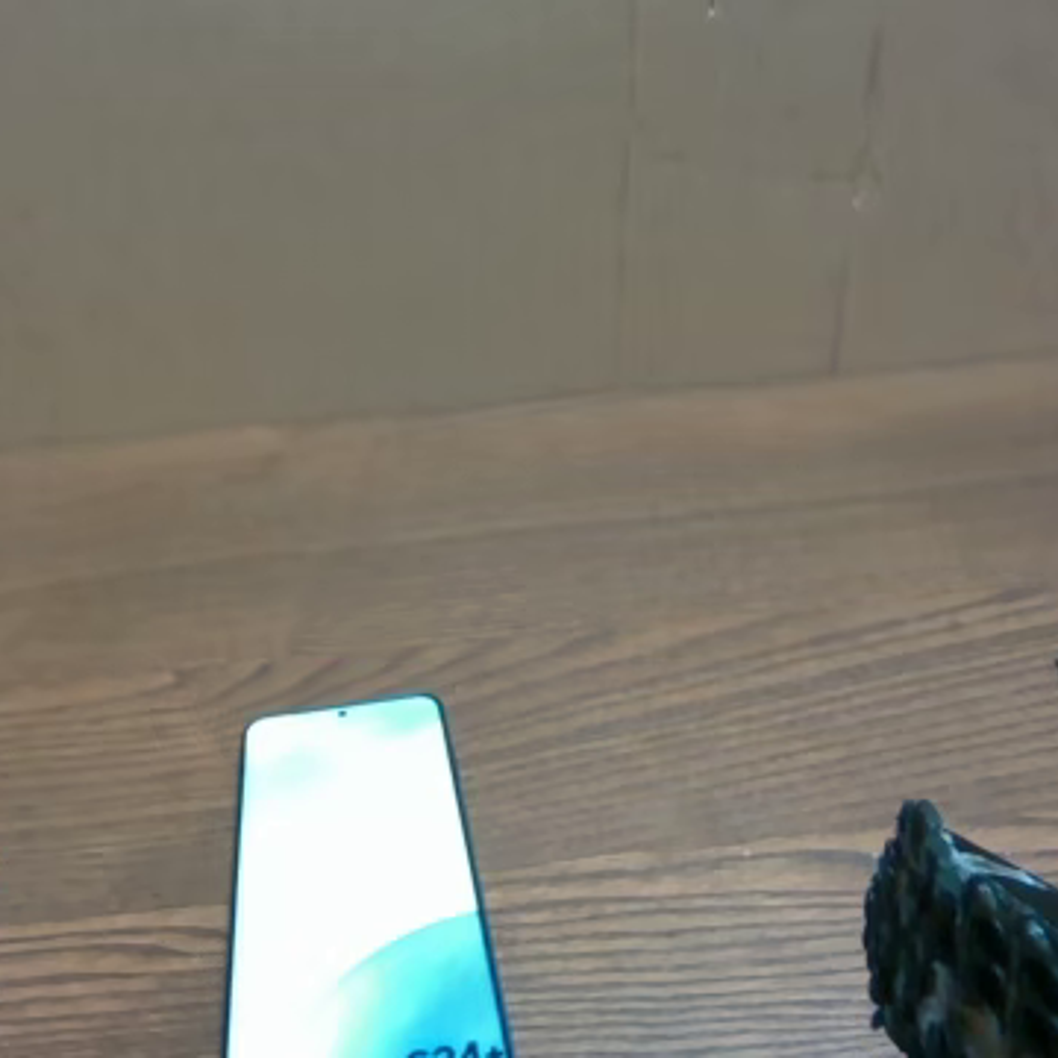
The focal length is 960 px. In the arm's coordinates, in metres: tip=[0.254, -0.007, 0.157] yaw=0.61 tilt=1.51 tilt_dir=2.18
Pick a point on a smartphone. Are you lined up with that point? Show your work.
Smartphone: pixel (362, 971)
Where the gripper would land if it went straight down: below the image
Gap right in the image: about -0.027 m
Gap up in the image: about 0.104 m
Image right, in the arm's axes = (cos(yaw), sin(yaw)) = (cos(0.61), sin(0.61)) = (0.820, 0.573)
Image up, in the arm's axes = (-sin(yaw), cos(yaw)) = (-0.573, 0.820)
Move = gap right * image right + gap up * image up = -0.027 * (0.820, 0.573) + 0.104 * (-0.573, 0.820) = (-0.082, 0.070) m
Target = tip + move = (0.254, -0.007) + (-0.082, 0.070) = (0.172, 0.063) m
Length of the move = sqrt((-0.082)^2 + 0.070^2) = 0.108 m
Lined up (within 0.02 m)? 0.108 >= 0.02, so no
